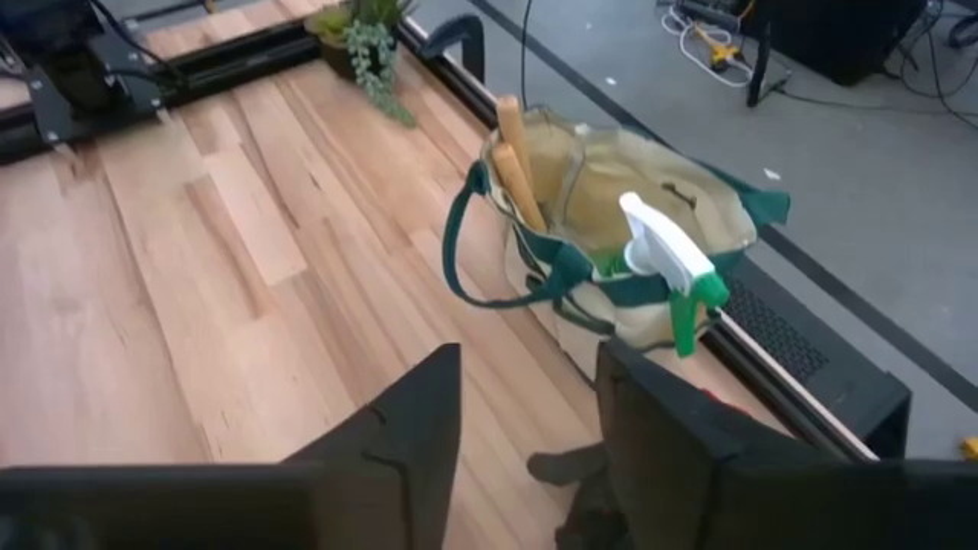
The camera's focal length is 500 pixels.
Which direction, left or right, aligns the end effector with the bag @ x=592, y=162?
I'd say right.
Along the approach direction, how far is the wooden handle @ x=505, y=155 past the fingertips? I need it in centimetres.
I'd say 27.2 cm.
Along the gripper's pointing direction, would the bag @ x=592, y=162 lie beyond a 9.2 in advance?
Yes
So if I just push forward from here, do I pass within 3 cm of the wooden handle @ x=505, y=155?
Yes
